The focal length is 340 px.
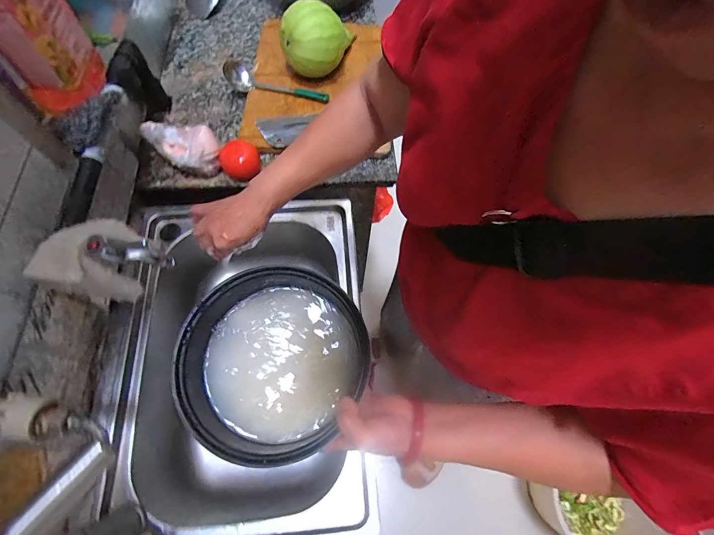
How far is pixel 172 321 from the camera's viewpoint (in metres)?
0.666

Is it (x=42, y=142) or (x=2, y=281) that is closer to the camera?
(x=2, y=281)

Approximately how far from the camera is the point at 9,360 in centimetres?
36.1

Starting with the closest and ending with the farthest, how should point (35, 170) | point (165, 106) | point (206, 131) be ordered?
point (35, 170), point (206, 131), point (165, 106)

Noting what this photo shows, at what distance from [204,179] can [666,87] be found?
0.641 metres

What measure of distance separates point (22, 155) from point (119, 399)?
0.343 metres

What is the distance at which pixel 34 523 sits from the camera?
237mm

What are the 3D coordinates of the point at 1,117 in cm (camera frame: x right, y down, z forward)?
(-39.3, -16.6, 37.4)

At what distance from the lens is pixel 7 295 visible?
1.217 ft

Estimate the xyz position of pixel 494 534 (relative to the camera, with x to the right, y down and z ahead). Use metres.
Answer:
(0.458, 0.890, 1.127)

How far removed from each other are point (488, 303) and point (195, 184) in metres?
0.575

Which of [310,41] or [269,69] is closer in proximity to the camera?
[310,41]

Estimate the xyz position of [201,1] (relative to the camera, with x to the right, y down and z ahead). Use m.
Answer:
(-0.375, -0.643, 0.816)

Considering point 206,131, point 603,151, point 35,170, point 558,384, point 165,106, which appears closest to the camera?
point 603,151

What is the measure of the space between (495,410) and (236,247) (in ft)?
1.252

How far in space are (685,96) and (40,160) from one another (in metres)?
0.602

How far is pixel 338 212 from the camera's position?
631mm

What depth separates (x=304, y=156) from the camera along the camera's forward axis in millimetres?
437

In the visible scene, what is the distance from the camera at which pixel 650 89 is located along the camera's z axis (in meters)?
0.146

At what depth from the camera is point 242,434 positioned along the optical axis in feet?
1.275

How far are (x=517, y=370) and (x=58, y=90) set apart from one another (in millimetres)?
687

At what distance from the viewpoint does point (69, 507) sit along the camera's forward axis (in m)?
0.254

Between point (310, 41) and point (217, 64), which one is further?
point (217, 64)
